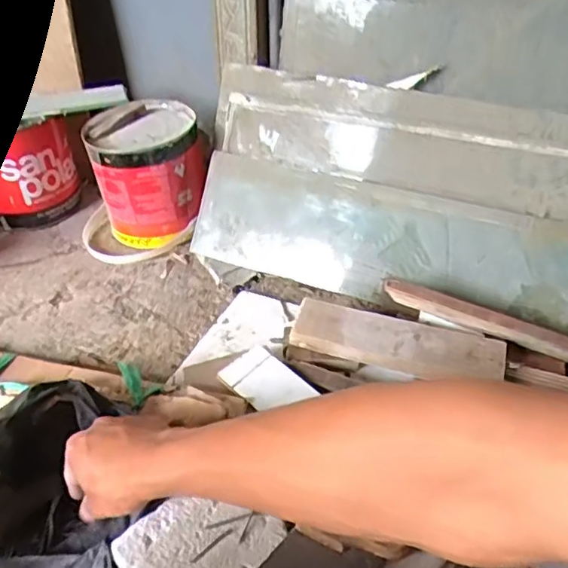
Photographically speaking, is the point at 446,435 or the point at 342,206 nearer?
the point at 446,435

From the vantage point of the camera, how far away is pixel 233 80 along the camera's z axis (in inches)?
29.90

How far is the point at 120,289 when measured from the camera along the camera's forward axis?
75.9cm

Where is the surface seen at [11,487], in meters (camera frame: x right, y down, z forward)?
(-0.240, 0.179, 0.511)

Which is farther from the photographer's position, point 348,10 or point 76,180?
point 76,180

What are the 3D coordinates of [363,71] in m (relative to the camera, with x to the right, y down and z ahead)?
(0.101, -0.271, 0.740)

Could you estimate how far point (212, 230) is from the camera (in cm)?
77.7

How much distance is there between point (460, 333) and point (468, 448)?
1.211 ft

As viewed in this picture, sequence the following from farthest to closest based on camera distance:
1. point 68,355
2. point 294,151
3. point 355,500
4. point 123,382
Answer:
point 294,151
point 68,355
point 123,382
point 355,500

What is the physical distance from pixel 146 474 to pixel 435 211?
0.438 m

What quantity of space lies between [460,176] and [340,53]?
0.223m

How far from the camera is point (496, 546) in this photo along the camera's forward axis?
0.241 m

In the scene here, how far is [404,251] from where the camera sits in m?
0.682

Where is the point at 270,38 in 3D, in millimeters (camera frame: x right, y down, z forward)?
(-18, -329, 781)

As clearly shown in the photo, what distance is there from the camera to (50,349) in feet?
2.227

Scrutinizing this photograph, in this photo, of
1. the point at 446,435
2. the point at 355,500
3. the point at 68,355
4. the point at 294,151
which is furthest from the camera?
the point at 294,151

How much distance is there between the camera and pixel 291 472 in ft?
0.977

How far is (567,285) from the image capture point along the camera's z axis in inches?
24.98

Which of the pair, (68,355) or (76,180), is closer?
(68,355)

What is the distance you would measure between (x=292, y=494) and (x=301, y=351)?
0.322 meters

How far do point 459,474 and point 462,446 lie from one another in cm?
1.3

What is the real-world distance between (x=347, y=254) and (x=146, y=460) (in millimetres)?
391

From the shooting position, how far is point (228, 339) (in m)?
0.676
